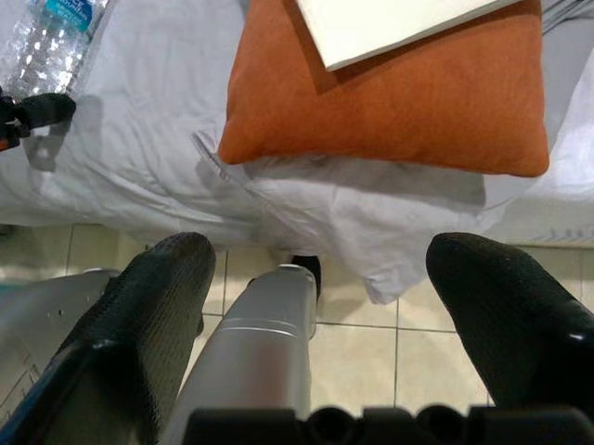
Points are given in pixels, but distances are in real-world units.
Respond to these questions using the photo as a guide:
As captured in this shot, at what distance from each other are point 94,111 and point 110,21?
0.317 ft

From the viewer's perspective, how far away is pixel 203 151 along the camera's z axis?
0.343 meters

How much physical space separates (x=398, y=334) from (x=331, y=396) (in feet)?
0.633

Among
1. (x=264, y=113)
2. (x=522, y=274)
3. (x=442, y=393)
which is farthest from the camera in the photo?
(x=442, y=393)

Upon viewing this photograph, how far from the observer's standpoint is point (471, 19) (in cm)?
23.3

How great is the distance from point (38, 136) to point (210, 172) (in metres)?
0.189

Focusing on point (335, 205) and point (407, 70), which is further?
point (335, 205)

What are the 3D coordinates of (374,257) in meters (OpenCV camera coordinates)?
(0.081, 0.038, 0.394)

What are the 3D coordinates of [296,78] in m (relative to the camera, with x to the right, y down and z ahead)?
(-0.001, -0.099, 0.258)

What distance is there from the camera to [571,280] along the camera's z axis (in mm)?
787

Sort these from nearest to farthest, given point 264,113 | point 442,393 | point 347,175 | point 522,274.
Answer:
1. point 522,274
2. point 264,113
3. point 347,175
4. point 442,393

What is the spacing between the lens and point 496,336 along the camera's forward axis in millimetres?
74

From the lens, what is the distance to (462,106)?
243mm

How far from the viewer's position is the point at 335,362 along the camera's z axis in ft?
2.623

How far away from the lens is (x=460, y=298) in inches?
3.50

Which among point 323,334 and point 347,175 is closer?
point 347,175

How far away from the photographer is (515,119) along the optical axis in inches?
9.72

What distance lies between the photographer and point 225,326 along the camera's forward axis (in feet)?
0.909

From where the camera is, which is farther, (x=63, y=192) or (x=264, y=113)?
(x=63, y=192)

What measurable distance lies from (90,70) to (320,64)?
0.277 m

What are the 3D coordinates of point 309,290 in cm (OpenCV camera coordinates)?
(1.4, 8.0, 43.3)

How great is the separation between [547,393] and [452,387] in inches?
32.93

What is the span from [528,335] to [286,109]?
0.228 meters
